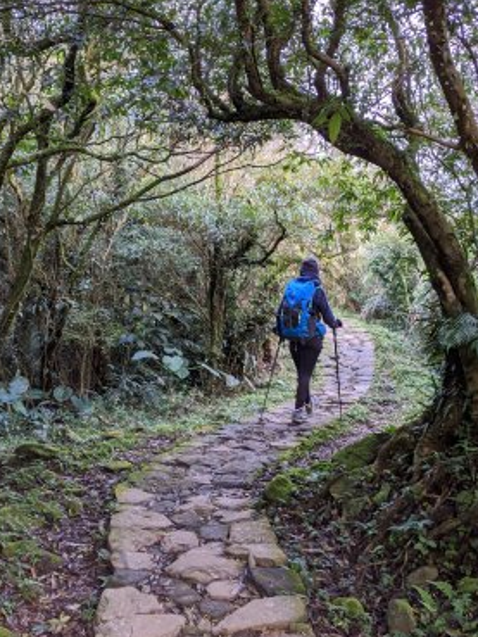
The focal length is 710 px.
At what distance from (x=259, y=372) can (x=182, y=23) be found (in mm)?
7022

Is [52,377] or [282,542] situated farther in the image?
[52,377]

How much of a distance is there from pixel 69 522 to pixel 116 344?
5.25m

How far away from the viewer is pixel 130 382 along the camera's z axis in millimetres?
10097

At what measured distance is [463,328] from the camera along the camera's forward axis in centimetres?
451

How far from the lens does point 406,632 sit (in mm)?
3742

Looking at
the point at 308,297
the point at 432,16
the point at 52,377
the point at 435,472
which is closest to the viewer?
the point at 432,16

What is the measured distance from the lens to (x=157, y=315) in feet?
34.8

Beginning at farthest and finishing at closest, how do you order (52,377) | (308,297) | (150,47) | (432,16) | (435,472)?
(52,377)
(308,297)
(150,47)
(435,472)
(432,16)

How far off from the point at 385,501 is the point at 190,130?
15.8ft

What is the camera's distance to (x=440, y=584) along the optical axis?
3.96 m

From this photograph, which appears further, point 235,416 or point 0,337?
point 235,416

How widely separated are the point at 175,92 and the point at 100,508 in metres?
3.78

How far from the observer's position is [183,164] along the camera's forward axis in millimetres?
10913

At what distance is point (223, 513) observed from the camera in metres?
5.16

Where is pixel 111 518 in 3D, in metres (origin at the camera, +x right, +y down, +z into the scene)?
(-0.87, 1.34, 4.92)

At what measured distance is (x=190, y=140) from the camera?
7892mm

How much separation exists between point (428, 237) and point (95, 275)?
5837 mm

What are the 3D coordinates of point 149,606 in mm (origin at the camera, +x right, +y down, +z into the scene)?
(-469, 1490, 3833)

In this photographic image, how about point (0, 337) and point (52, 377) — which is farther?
point (52, 377)

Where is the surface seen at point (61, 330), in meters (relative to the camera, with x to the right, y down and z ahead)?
(-2.34, 0.15, 9.31)

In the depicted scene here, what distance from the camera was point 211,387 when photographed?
35.0 feet

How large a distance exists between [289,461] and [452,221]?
8.34 ft
